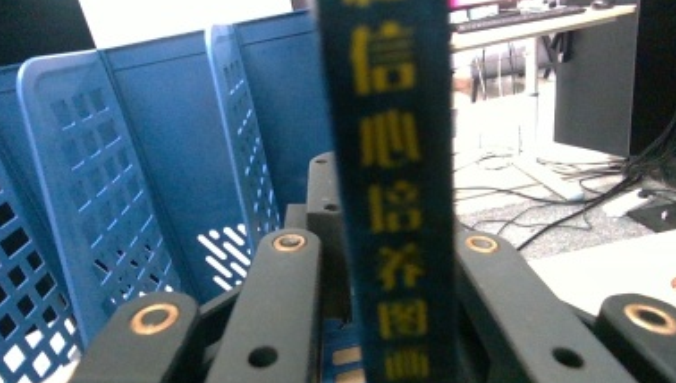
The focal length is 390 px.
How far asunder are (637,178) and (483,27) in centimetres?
84.2

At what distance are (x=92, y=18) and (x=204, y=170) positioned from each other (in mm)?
965

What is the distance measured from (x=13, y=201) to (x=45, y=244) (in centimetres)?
3.5

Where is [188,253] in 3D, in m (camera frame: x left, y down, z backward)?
(0.114, 0.047, -0.297)

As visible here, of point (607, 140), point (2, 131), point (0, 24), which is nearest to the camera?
point (2, 131)

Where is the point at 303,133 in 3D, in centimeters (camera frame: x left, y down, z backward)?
(2.4, -4.0, -26.9)

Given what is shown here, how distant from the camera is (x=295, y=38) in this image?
243 millimetres

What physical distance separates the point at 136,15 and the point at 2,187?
0.981 m

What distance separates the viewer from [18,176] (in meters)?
0.256

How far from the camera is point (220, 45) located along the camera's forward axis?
0.190 meters

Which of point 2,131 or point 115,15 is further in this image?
point 115,15

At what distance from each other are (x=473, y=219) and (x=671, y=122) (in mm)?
753

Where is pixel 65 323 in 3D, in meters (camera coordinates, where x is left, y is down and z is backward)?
(0.195, 0.094, -0.276)

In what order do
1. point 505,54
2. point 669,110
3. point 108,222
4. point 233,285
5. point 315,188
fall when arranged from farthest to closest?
point 505,54 > point 669,110 > point 233,285 > point 108,222 > point 315,188

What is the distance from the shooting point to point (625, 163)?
5.068 ft

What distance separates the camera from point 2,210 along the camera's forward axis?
25.0 centimetres

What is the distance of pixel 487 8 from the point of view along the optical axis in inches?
64.93

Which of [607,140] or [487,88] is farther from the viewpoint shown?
[487,88]

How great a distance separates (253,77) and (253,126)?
0.036m

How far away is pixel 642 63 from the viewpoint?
1.294m

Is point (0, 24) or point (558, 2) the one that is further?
point (558, 2)

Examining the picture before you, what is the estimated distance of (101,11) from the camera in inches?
38.54

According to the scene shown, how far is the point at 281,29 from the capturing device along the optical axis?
0.240 meters
